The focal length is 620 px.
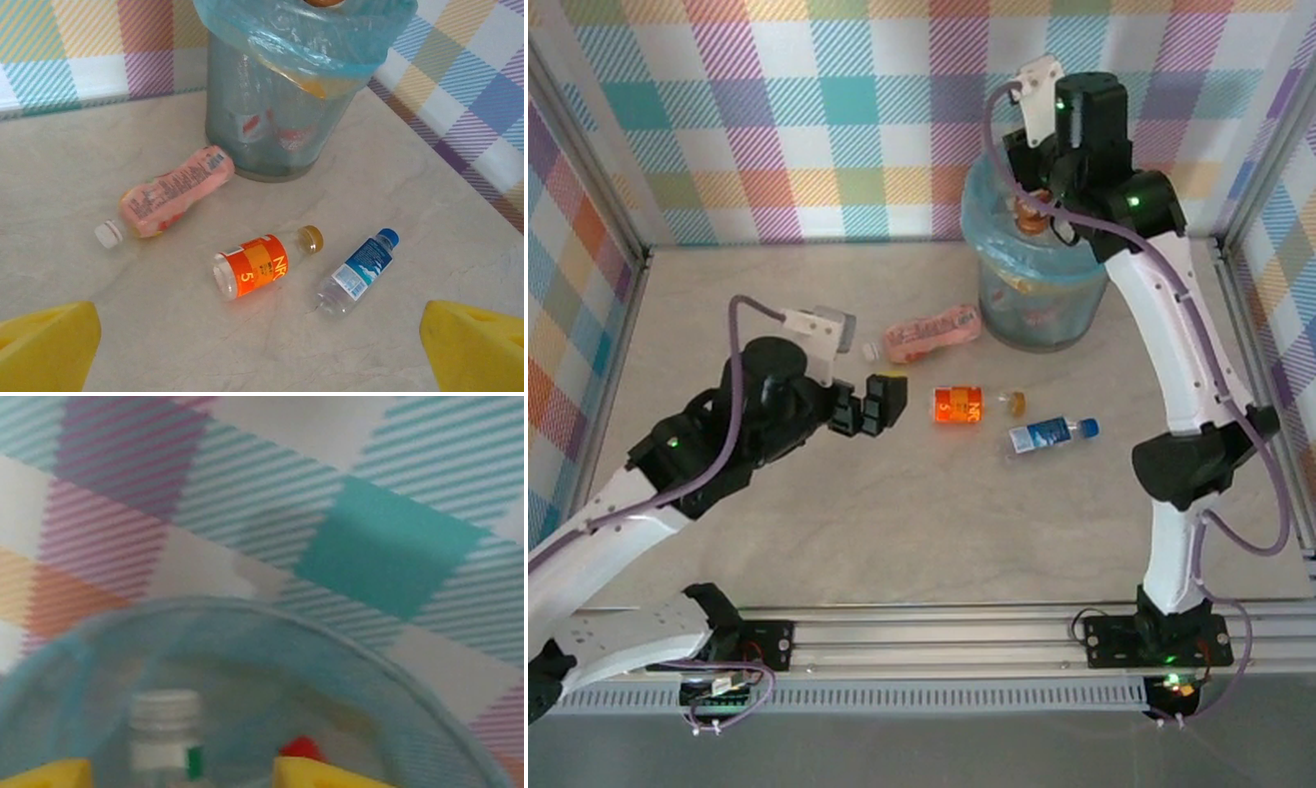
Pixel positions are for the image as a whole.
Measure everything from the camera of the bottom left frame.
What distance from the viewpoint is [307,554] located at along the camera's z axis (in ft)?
1.34

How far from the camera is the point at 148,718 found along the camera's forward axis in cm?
33.1

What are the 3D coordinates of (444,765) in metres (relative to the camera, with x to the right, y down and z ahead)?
(0.089, 0.086, 0.325)

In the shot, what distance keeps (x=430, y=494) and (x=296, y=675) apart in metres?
0.13

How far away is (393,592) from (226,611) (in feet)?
0.46

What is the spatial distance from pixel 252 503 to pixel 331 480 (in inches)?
2.01

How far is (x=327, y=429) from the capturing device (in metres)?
0.35

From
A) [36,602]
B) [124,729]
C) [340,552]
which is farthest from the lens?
[36,602]

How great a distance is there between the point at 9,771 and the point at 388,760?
0.20m

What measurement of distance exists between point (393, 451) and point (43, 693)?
0.743ft

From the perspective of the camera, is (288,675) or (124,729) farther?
(288,675)

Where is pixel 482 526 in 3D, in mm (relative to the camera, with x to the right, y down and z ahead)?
(126, -39, 375)

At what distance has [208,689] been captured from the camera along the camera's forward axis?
1.161 ft

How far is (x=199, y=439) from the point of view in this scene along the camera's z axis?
364 millimetres

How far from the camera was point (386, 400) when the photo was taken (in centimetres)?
33.1

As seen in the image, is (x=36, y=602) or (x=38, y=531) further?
(x=36, y=602)

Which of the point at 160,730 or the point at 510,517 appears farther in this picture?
the point at 510,517

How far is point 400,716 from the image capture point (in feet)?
1.09

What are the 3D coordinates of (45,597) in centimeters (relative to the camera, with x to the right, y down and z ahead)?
(-17.6, 0.4, 48.4)

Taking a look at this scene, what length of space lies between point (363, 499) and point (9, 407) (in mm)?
228

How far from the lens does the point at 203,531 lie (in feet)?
1.35

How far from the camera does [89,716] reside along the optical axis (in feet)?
0.96

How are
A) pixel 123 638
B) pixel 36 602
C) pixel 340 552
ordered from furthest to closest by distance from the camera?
pixel 36 602 → pixel 340 552 → pixel 123 638
